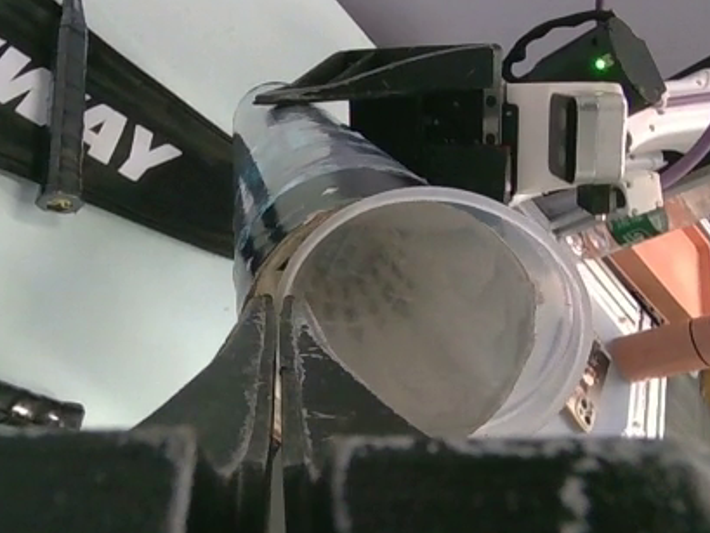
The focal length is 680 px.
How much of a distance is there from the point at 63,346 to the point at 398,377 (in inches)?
12.76

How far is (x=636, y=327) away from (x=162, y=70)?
2.627 ft

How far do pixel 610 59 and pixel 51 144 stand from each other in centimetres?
35.5

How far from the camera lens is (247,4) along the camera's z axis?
0.677 metres

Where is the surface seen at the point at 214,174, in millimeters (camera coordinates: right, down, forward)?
(-121, -79, 571)

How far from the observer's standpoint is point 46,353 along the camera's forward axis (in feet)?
1.402

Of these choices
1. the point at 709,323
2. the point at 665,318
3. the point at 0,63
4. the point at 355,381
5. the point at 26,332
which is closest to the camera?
the point at 355,381

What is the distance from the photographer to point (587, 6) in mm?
759

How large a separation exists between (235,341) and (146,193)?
431 mm

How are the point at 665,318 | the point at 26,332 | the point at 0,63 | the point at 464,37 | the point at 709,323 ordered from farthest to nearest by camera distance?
the point at 665,318
the point at 709,323
the point at 464,37
the point at 0,63
the point at 26,332

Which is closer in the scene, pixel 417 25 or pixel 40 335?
pixel 40 335

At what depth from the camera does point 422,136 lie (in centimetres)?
38.4

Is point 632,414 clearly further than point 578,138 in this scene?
Yes

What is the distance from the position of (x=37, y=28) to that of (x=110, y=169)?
0.123 m

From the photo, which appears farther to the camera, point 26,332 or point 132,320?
point 132,320

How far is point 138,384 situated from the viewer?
0.468 metres

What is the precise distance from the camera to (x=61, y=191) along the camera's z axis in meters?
0.430

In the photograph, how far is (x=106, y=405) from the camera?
0.447m

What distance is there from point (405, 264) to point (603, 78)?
259 millimetres

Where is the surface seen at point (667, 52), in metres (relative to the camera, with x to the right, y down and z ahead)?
(0.345, -0.238, 0.774)

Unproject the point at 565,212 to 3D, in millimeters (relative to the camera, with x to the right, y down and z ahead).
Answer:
(286, -76, 960)

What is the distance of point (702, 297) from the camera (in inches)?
47.66

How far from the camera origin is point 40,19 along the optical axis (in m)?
0.492
